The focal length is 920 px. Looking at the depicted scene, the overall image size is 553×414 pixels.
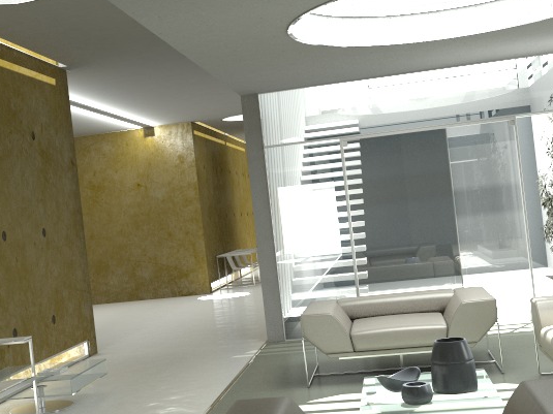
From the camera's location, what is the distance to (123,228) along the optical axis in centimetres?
1751

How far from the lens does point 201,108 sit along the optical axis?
51.3 ft

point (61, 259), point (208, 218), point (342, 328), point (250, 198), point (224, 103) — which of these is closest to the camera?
point (342, 328)

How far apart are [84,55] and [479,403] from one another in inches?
242

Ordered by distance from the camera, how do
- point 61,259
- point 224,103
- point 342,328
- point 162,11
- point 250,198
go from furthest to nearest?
point 250,198
point 224,103
point 61,259
point 342,328
point 162,11

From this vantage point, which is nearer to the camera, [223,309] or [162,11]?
[162,11]

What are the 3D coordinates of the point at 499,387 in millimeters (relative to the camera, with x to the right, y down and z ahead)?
(1550, 1264, 6541)

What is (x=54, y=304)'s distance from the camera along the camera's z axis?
9.27 m

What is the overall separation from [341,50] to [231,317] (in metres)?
5.86

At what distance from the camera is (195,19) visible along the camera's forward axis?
19.6 feet

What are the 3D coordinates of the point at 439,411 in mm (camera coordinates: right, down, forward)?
(892, 1126, 5118)

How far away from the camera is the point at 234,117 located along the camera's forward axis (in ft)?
59.4

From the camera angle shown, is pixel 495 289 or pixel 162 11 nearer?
pixel 162 11

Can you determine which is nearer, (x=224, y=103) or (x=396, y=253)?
(x=396, y=253)

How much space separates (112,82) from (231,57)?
4.52 m

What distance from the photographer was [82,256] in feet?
33.8

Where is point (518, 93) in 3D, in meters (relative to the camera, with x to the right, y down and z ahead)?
(2.46, -1.16, 9.67)

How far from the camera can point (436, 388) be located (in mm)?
5565

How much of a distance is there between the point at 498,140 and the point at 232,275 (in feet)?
36.7

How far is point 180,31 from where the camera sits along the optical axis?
629cm

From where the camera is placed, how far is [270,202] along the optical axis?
9961 mm

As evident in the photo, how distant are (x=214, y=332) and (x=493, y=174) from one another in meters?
3.87

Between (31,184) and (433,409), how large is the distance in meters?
5.26
